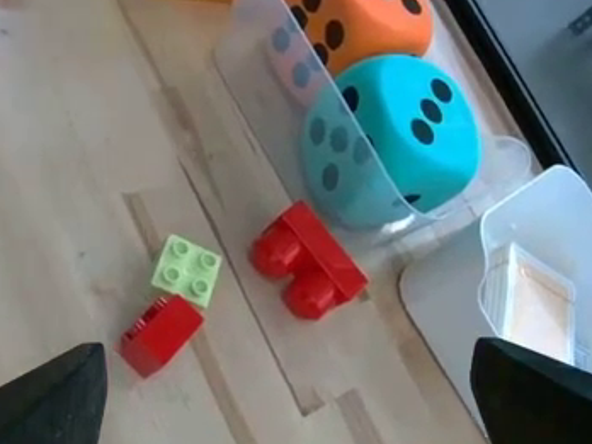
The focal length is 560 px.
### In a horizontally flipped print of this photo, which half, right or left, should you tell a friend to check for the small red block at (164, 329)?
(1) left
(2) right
2

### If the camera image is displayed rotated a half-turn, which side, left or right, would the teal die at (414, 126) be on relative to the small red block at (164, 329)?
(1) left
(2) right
1

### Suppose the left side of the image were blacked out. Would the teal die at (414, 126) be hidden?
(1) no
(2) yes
1

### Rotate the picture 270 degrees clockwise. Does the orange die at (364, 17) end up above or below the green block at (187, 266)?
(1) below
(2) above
2

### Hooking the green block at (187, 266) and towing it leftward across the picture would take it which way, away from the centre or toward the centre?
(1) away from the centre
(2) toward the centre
1

